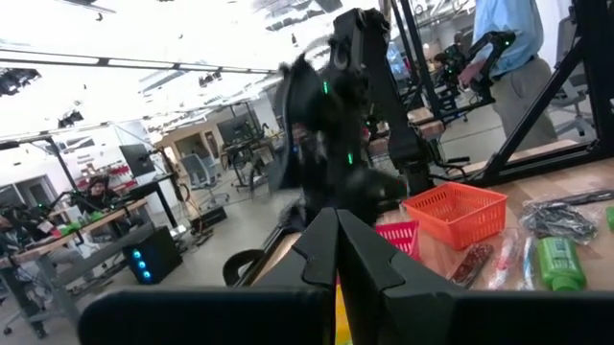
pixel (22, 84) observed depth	3.73 m
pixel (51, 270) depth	3.01 m
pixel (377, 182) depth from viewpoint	0.30 m
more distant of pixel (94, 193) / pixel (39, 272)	pixel (94, 193)
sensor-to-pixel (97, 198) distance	3.64 m
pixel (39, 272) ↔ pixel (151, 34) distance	3.07 m
